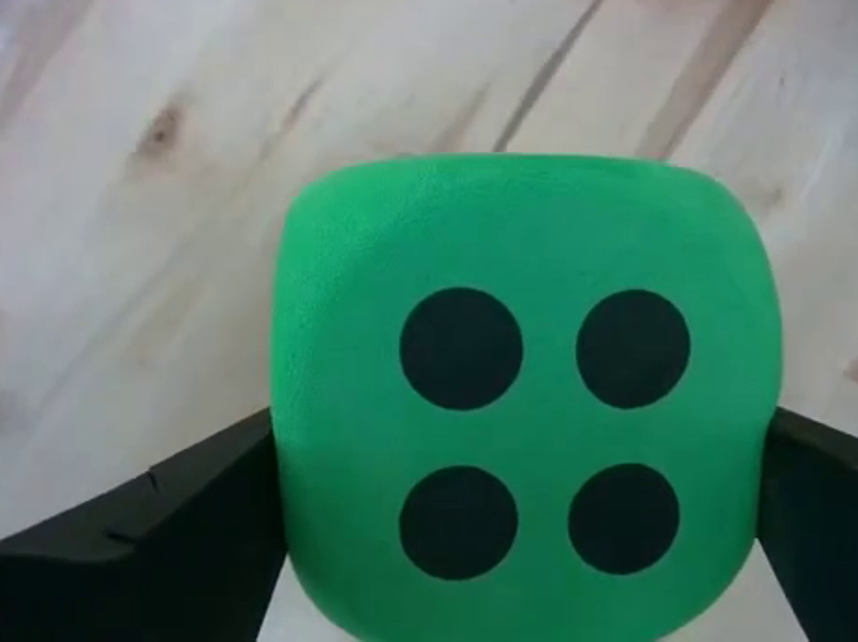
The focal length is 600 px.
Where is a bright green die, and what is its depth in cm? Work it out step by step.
Location: (526, 316)
Edges: (273, 398), (775, 398)
Size in the image = 775 - 273 = 502 px
Actual size: about 7.1 cm
Distance from the camera = focal length * actual size / size in the image = 600 * 7.1 / 502 = 8.5 cm
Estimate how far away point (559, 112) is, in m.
0.18
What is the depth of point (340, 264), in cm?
8.0
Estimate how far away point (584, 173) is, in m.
0.08
